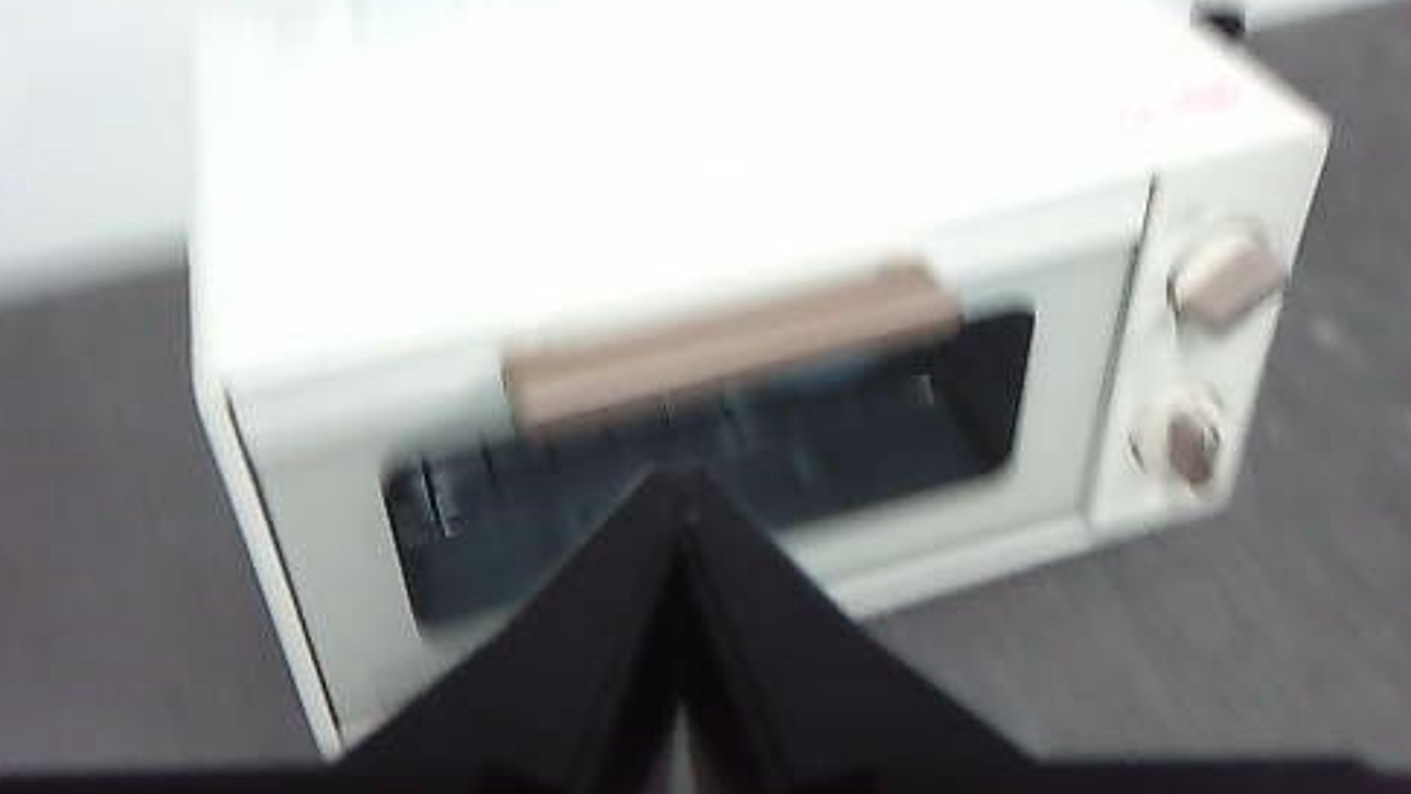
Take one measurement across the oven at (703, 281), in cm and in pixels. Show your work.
Real span ≈ 35.9 cm
Endpoints: (198, 409), (1329, 124)
Span in the image = √((1329 − 198)² + (409 − 124)²) = 1166 px
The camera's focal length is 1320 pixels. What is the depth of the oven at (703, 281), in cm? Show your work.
Depth = focal length × real span ÷ span in the image = 1320 × 35.9 ÷ 1166 = 40.6 cm
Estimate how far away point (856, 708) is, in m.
0.084
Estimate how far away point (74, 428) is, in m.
0.637
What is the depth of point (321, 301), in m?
0.383
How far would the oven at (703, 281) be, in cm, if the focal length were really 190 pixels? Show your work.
Depth = focal length × real span ÷ span in the image = 190 × 35.9 ÷ 1166 = 5.8 cm
